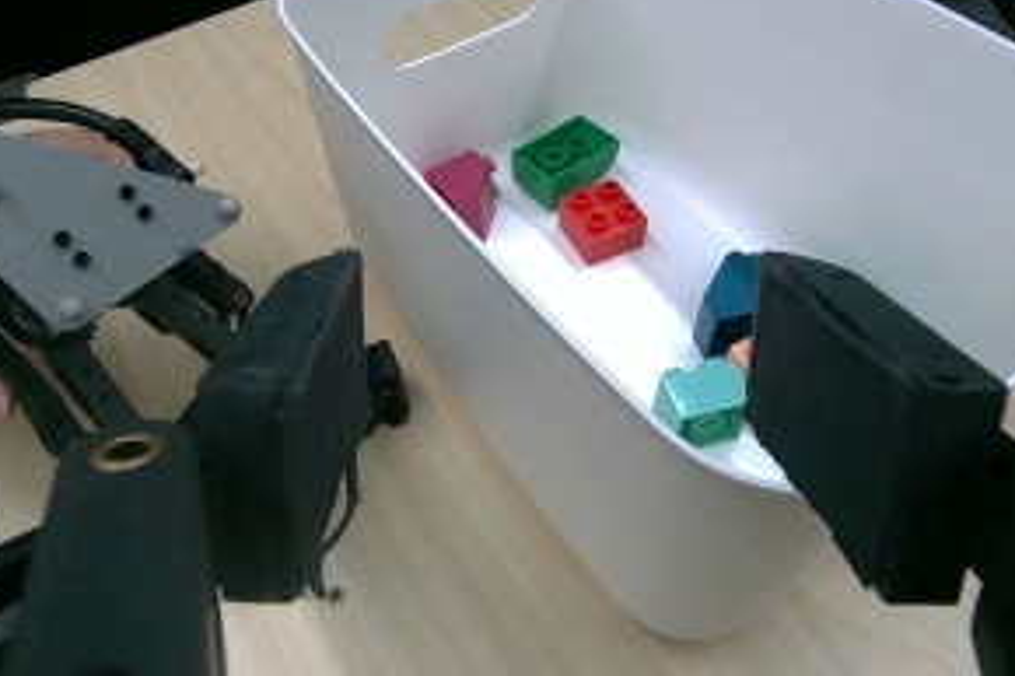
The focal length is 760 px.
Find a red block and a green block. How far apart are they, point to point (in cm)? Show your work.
Red block: at (600, 225), depth: about 35.5 cm
Green block: at (558, 152), depth: about 39.0 cm
Offset in the image plane: about 4.2 cm
Depth offset = 39.0 - 35.5 = 3.5 cm
Total distance = sqrt(offset in the image plane^2 + depth offset^2) = sqrt(4.2^2 + 3.5^2) = 5.5 cm
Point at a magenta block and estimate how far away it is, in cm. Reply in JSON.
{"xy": [467, 187], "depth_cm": 36.6}
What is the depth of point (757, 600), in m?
0.21
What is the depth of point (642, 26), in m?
0.37
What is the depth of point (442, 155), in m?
0.39
